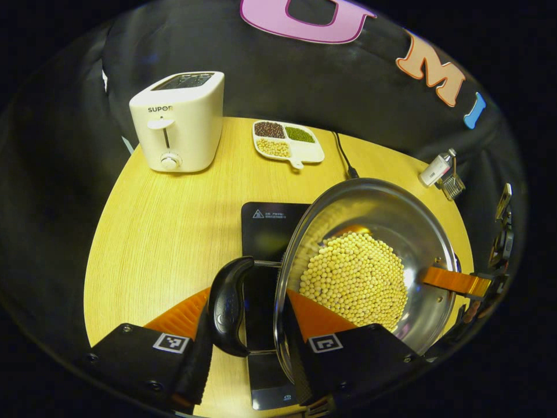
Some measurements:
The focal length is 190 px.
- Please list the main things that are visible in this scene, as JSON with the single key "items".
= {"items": ["white toaster", "divided dish", "metal pot", "pale yellow beans", "black flat cooking plate", "wooden table", "dark curtain", "colourful letters"]}
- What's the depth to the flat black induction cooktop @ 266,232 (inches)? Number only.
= 8.9
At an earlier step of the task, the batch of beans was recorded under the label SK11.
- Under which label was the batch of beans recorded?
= The batch of beans was recorded under the label SK11.
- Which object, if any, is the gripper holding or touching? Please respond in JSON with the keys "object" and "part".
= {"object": "metal pot", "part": "black side handle"}
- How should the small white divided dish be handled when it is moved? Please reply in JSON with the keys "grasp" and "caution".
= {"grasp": "hold it securely by its edge or its small protruding handle", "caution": "keep it level so that the contents of its compartments do not spill or mix"}
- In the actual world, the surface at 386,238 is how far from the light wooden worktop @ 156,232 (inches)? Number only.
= 12.9
